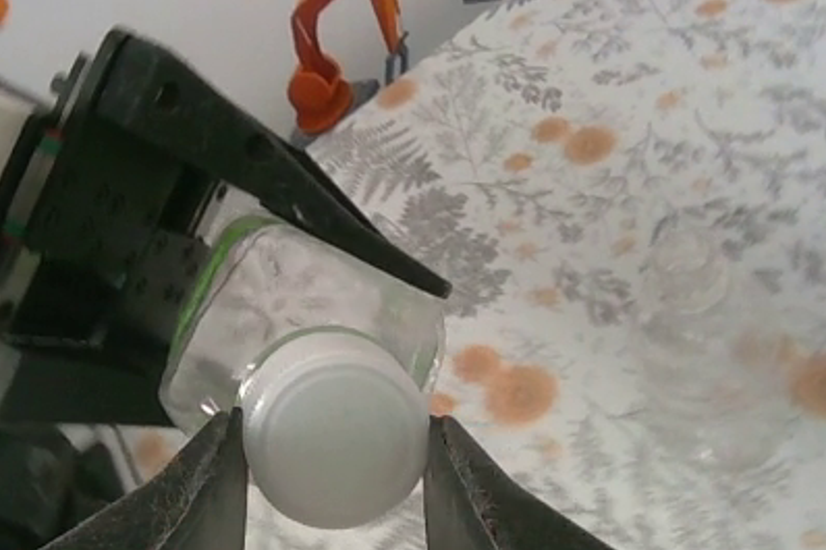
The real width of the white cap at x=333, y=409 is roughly 31 mm.
